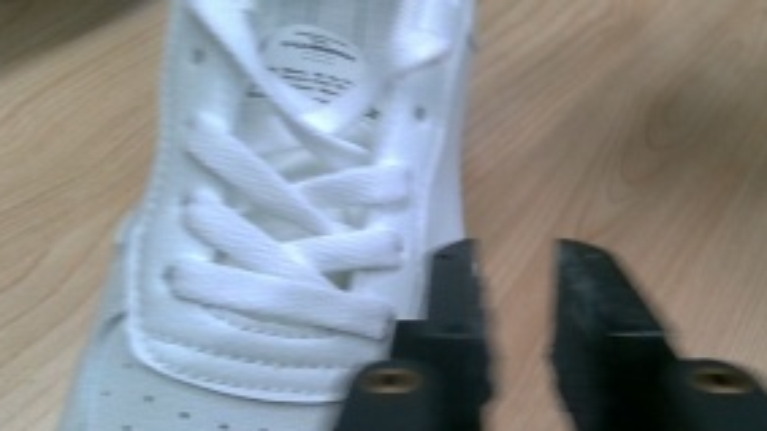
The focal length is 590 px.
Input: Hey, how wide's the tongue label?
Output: 2.3 centimetres
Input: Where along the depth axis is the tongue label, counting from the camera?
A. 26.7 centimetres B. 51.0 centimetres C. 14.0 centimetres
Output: C
